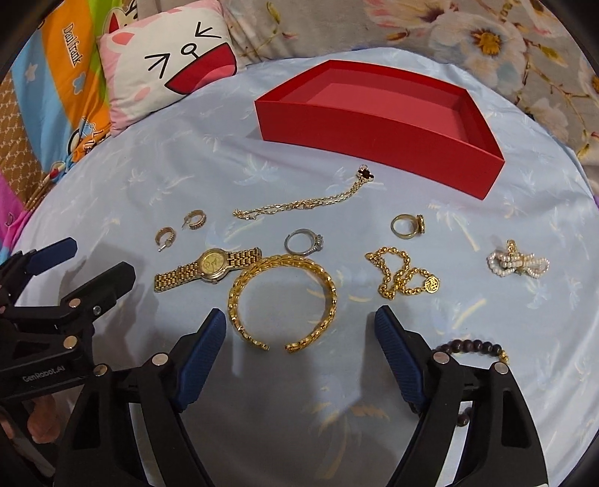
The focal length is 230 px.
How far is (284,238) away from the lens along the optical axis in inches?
6.01

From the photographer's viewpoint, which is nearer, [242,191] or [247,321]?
[247,321]

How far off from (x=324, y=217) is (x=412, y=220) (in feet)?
0.215

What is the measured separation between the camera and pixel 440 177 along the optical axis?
174mm

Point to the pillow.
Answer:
[169,64]

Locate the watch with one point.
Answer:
(210, 268)

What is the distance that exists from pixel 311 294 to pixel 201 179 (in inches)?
6.01

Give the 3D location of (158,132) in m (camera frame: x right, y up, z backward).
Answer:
(-0.240, 0.202, -0.298)

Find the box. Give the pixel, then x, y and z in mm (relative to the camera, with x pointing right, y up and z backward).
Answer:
(374,124), at (61, 106, -165)

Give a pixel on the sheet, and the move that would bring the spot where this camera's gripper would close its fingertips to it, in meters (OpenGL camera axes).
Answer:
[150,180], offset (-0.170, 0.117, -0.082)

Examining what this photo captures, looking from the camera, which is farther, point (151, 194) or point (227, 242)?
point (151, 194)

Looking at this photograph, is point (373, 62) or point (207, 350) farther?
point (373, 62)

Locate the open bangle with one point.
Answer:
(283, 300)

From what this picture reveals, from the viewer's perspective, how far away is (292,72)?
36.4cm

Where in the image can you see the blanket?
(505, 41)

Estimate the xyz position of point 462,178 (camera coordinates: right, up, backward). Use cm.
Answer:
(14.4, 6.5, -16.2)

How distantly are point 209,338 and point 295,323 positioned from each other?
4.8 centimetres

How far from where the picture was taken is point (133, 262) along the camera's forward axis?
0.492 feet

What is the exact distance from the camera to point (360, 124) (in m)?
0.171

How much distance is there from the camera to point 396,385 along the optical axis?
0.096 m

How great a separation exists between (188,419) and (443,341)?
14.7cm

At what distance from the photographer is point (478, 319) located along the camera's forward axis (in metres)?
0.109

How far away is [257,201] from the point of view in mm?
174
